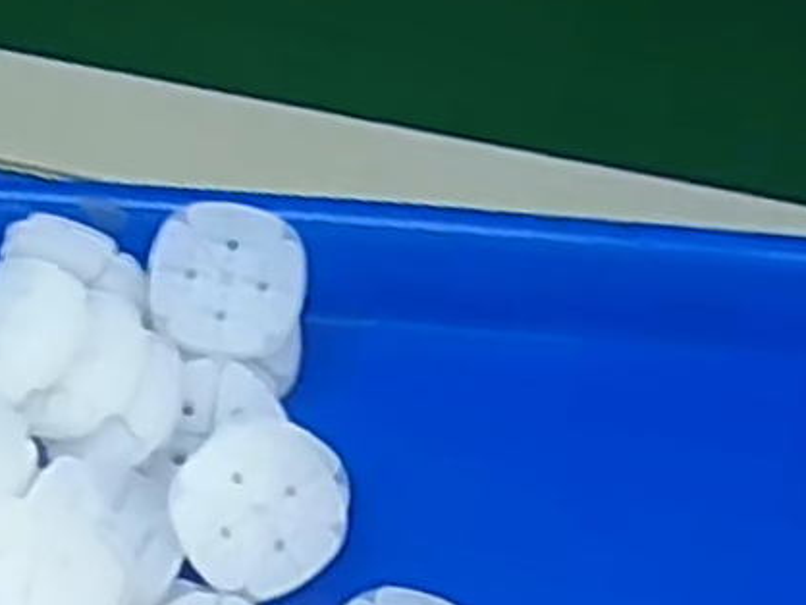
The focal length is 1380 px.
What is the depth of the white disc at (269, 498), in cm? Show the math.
Opposite edges: (259, 416), (259, 602)
True size ≈ 4.0 cm
Size in the image = 602 − 416 = 186 px
Depth = focal length × true size ÷ size in the image = 1380 × 4.0 ÷ 186 = 29.7 cm
